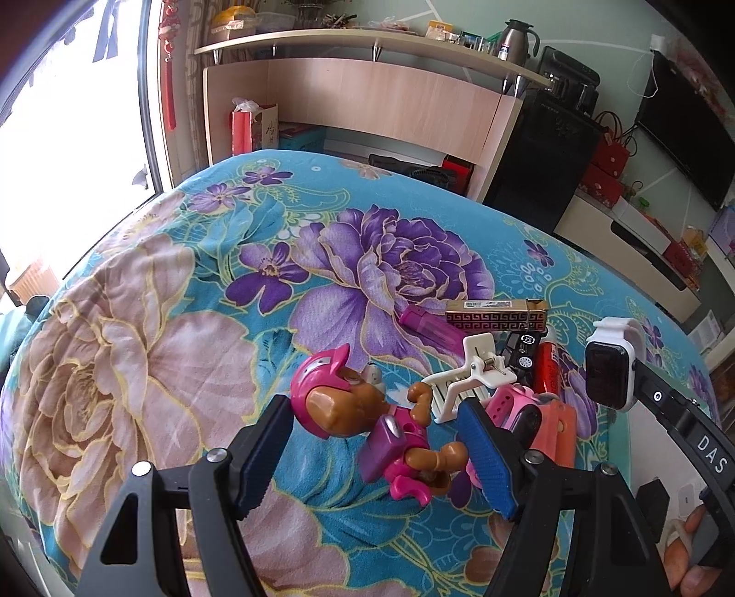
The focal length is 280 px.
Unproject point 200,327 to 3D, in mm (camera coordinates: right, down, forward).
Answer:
(-123, 3, 174)

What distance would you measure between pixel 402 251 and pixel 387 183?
5.76 inches

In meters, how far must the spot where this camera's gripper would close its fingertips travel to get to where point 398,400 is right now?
0.05

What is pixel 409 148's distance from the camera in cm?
131.6

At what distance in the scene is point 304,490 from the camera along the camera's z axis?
0.13 meters

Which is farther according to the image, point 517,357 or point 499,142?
point 499,142

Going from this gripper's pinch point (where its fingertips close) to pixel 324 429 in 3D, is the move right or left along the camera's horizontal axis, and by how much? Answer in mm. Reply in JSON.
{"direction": "left", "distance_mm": 18}

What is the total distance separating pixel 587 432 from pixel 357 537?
0.20m

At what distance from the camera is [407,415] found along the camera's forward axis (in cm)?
11.2

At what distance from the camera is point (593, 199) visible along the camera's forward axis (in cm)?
97.9

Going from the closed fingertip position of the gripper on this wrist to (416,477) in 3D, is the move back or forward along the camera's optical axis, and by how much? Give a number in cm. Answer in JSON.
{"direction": "back", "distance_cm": 2.9}

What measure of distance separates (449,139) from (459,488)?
54.98 inches

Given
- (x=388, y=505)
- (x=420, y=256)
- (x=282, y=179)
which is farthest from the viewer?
(x=282, y=179)

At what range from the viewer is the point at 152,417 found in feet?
0.43

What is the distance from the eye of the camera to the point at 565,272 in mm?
295

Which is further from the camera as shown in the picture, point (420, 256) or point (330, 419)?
point (420, 256)

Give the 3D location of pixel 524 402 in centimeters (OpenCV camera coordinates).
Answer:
(8.2, 4.3, 13.3)

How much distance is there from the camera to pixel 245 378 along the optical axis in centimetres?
16.1

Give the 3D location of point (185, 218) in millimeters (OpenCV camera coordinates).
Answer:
(-197, -110, 234)

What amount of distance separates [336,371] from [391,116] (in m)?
1.41

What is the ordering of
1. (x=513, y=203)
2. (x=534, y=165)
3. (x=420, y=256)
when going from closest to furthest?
1. (x=420, y=256)
2. (x=534, y=165)
3. (x=513, y=203)

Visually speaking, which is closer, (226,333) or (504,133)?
(226,333)

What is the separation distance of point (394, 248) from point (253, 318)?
0.15 m

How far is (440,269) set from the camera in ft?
0.84

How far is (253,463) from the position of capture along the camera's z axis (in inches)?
2.76

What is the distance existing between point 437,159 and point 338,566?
63.31 inches

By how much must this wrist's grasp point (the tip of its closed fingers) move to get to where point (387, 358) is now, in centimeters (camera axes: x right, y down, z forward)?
(1.0, -1.1, 6.0)
